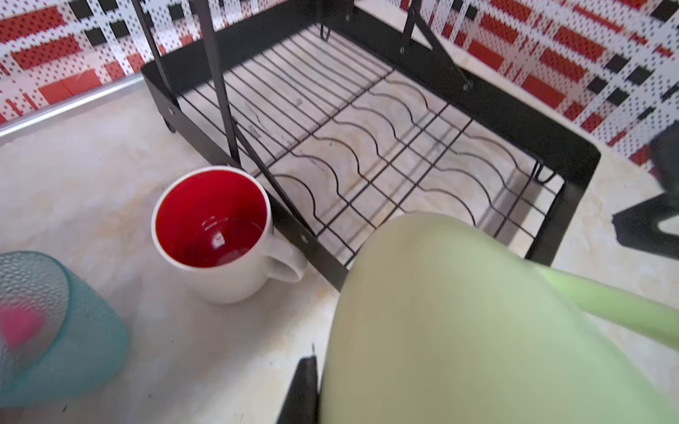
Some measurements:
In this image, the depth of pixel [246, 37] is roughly 38.5 centimeters.
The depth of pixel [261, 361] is 25.4 centimeters.
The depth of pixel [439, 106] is 43.4 centimeters.
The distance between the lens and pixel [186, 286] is 27.4 centimeters.
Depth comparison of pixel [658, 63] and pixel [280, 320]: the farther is pixel [658, 63].
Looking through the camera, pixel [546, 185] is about 38.3 centimeters away.
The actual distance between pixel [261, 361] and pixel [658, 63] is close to 58.8 centimeters.
